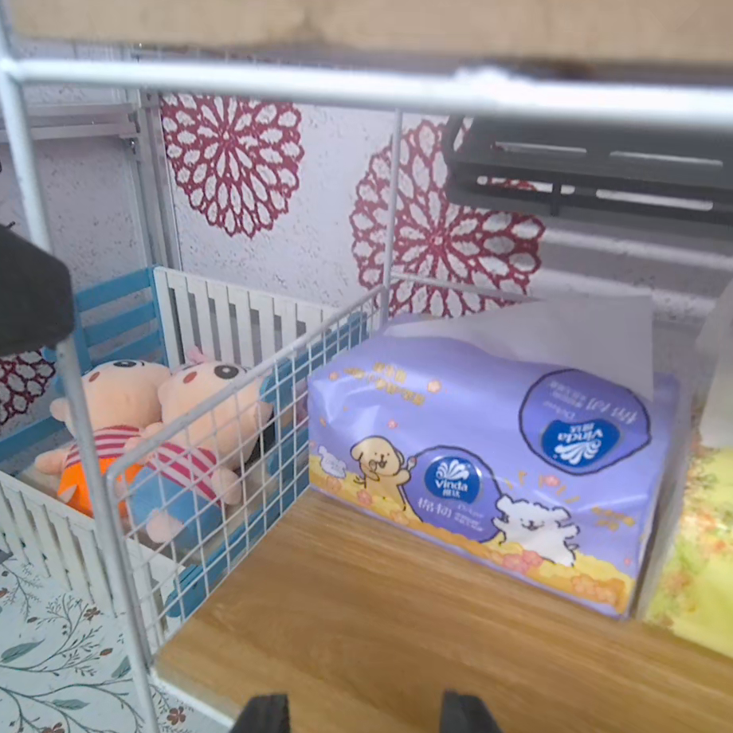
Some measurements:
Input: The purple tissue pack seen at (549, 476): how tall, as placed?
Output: about 64 mm
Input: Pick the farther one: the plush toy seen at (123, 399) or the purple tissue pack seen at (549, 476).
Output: the plush toy
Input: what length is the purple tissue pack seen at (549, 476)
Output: about 134 mm
